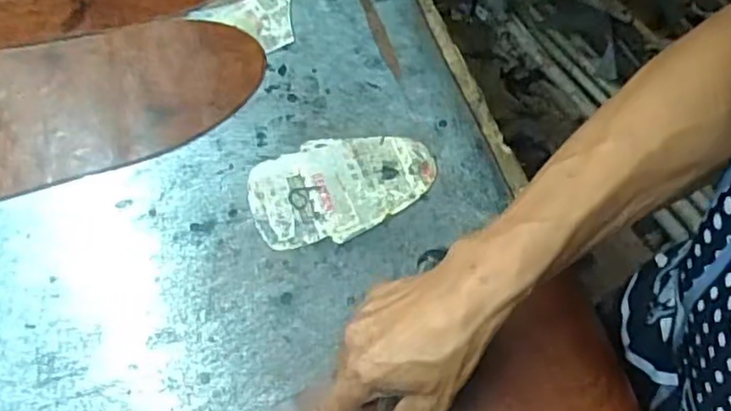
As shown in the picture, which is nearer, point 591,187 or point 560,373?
point 591,187

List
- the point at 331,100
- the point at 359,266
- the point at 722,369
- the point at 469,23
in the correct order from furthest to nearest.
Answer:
1. the point at 469,23
2. the point at 331,100
3. the point at 359,266
4. the point at 722,369

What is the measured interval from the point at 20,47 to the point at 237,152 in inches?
9.60

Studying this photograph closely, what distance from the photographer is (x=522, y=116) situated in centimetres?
175.2

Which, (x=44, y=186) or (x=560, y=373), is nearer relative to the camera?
(x=560, y=373)

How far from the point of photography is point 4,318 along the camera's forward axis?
0.47 metres

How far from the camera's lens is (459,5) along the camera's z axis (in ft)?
6.09

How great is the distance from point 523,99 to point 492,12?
26.8 cm

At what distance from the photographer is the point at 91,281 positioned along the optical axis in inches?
19.03

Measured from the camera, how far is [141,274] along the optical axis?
0.49m

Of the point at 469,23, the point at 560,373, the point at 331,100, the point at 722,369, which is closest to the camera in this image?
the point at 722,369

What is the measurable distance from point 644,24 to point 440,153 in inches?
57.47

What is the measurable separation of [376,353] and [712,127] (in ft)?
0.76

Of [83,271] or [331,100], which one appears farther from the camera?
[331,100]

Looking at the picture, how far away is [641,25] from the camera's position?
1.73 metres

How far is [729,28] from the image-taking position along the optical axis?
346mm

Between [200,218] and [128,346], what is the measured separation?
0.11 metres

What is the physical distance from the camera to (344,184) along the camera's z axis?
52.3 cm

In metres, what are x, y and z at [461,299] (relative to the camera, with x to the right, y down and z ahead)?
(0.056, 0.054, 0.365)

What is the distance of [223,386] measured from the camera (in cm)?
44.1

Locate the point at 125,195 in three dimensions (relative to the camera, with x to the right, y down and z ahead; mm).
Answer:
(-194, -8, 517)

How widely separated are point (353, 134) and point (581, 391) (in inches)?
10.78

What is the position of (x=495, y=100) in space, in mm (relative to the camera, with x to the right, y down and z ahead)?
(373, -301, 1797)
